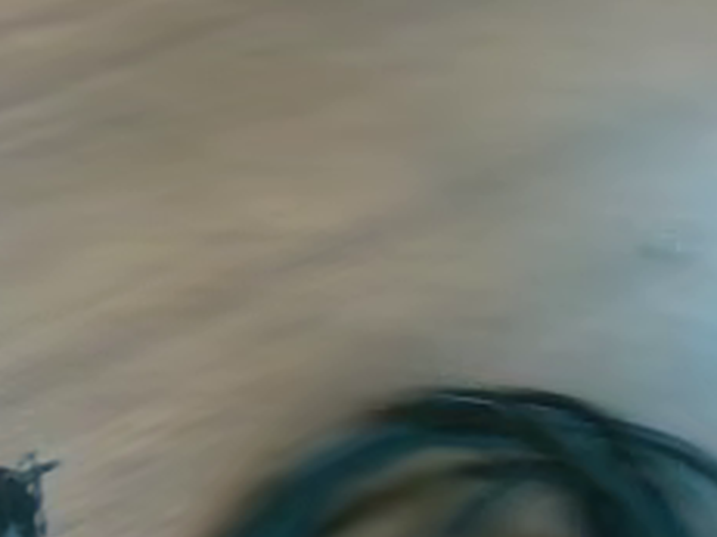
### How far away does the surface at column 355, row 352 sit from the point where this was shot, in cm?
23.7 centimetres

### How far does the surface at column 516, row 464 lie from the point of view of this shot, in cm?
24.0 centimetres

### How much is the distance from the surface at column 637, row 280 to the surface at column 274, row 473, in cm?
10.3 centimetres

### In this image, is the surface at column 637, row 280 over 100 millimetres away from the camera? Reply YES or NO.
YES

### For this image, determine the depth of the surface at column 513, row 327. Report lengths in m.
0.246 metres

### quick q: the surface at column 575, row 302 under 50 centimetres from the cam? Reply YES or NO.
YES

